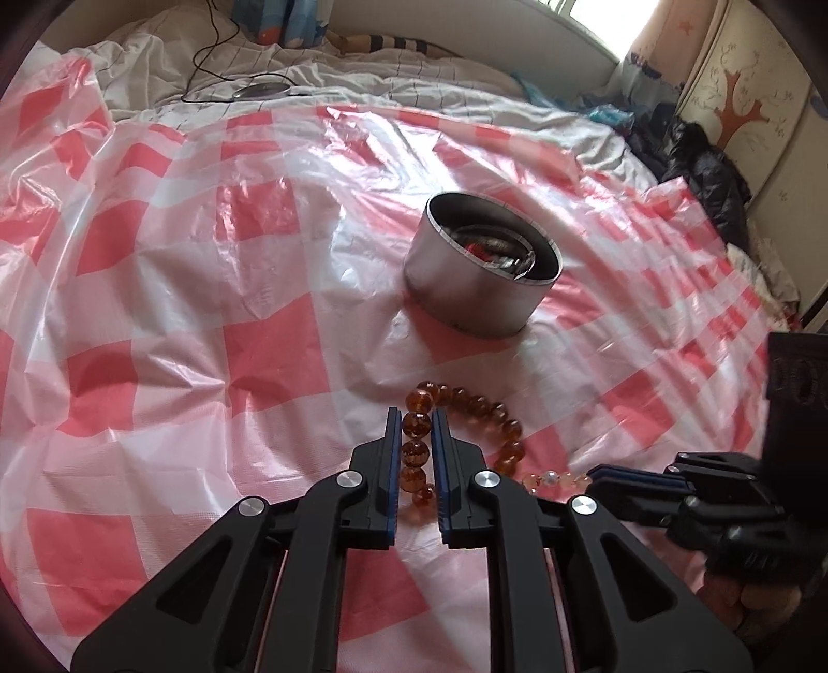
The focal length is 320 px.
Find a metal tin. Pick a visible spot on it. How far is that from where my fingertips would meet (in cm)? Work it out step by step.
Where the fingertips would meet: at (410, 421), depth ≈ 13.1 cm
Metal tin: at (455, 286), depth ≈ 17.5 cm
Ahead = object depth − fingertip depth = 17.5 − 13.1 = 4.4 cm
Right of the fingertips ≈ 2.5 cm
Down from the fingertips ≈ -6.4 cm
Total distance = √(ahead² + right² + down²) = √(4.4² + 2.5² + (-6.4)²) = 8.2 cm
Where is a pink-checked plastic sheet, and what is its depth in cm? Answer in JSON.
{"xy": [211, 323], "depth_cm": 15.0}
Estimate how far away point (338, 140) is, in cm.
29.1
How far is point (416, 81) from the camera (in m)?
0.540
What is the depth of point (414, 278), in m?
0.197
